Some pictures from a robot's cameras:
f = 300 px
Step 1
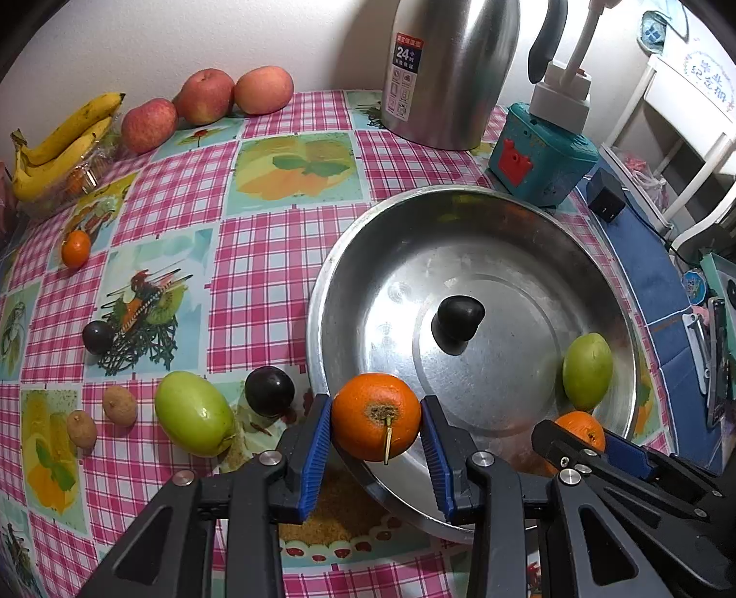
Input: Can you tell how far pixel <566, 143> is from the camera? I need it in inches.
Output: Its depth is about 7.1in.
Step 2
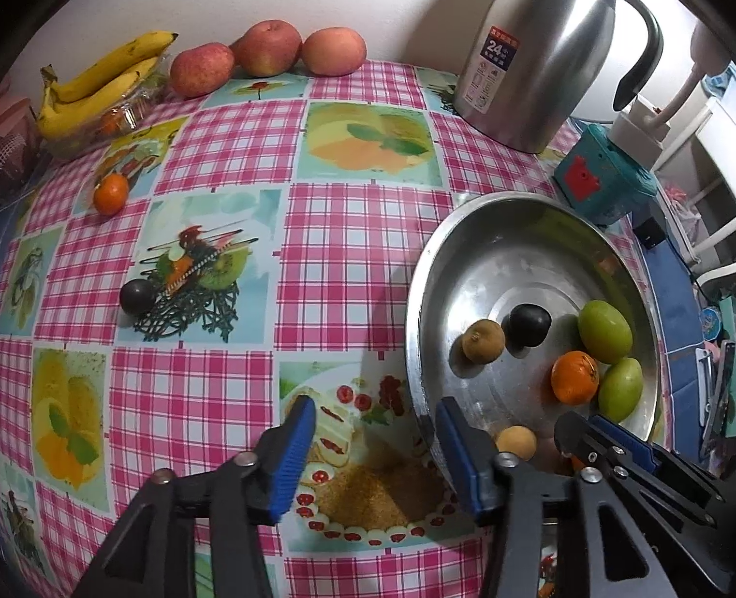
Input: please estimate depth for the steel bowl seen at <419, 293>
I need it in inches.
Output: It's roughly 5.9in from the lens.
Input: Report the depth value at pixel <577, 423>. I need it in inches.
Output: Its depth is about 4.7in.
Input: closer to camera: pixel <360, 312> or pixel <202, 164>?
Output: That would be pixel <360, 312>.
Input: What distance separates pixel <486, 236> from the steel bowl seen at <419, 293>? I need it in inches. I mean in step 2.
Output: Roughly 3.2in in a straight line.
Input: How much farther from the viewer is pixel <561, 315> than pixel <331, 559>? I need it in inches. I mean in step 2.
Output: That's about 2.9in.
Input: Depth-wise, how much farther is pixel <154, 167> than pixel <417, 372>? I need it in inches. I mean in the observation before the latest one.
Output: 3.0in behind.
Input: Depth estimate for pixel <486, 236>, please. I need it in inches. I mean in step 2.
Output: It's about 7.5in away.
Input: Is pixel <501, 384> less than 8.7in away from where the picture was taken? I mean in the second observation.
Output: yes
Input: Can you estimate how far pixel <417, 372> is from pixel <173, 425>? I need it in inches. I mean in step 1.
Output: About 5.5in.
